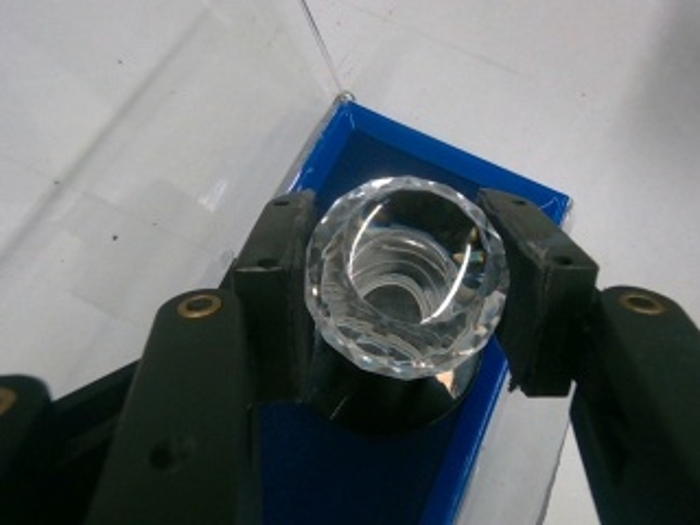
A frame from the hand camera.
Between the surface at column 633, row 108 and the surface at column 613, row 368, the one lying at greater depth is the surface at column 633, row 108.
The surface at column 666, row 504 appears at a camera distance of 5.1 cm.
The surface at column 556, row 346 appears at a camera distance of 7.9 cm.
In this image, the depth of the surface at column 57, row 147 is roughly 17.1 cm.
The surface at column 1, row 53 sits 18.4 cm from the camera.
The scene depth at the surface at column 576, row 213 is 16.8 cm.
